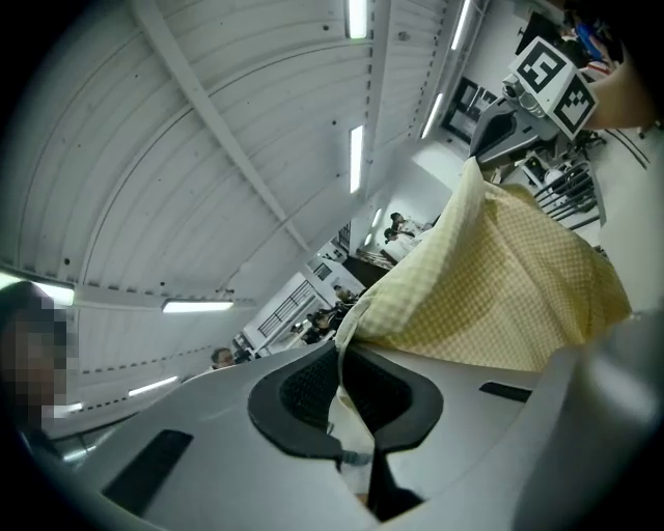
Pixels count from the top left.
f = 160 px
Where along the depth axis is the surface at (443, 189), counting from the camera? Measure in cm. From the lens, the surface at (443, 189) is about 310.1 cm away.
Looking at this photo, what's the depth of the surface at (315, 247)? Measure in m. The surface at (315, 247) appears at a camera distance of 3.783 m.
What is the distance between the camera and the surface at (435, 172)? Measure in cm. The surface at (435, 172) lies at roughly 304.6 cm from the camera.
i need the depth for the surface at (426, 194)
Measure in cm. Looking through the camera, the surface at (426, 194) is about 357.7 cm away.
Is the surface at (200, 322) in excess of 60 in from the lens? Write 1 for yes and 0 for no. 1
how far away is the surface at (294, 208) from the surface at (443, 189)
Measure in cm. The direct distance between the surface at (443, 189) and the surface at (294, 208) works out to 340.9 cm.
